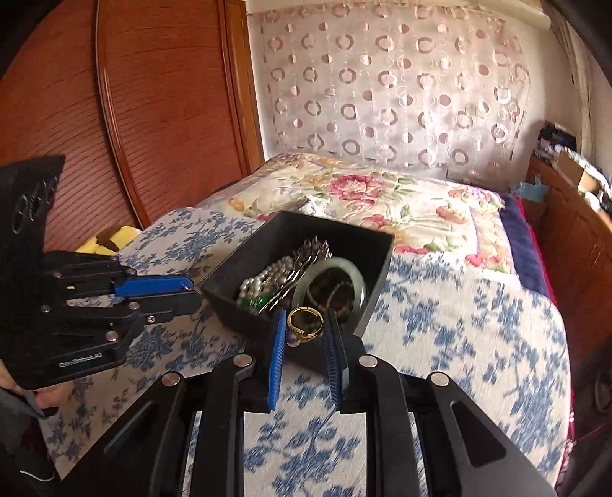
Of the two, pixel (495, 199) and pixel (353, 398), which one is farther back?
pixel (495, 199)

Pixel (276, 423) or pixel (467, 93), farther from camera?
pixel (467, 93)

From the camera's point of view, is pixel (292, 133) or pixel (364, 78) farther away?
pixel (292, 133)

